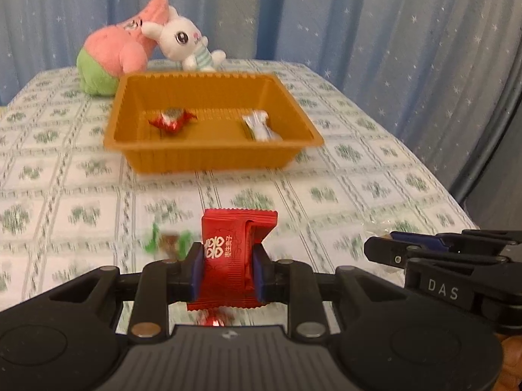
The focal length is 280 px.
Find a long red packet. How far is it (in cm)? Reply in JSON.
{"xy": [231, 232], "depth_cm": 14.6}
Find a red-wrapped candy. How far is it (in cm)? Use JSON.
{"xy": [172, 119], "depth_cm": 40.8}
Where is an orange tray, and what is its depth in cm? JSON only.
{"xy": [145, 152], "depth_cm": 32.0}
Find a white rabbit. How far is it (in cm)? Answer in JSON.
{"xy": [180, 41], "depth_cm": 50.5}
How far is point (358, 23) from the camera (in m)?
0.753
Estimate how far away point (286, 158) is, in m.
0.375
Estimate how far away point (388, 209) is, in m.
0.359
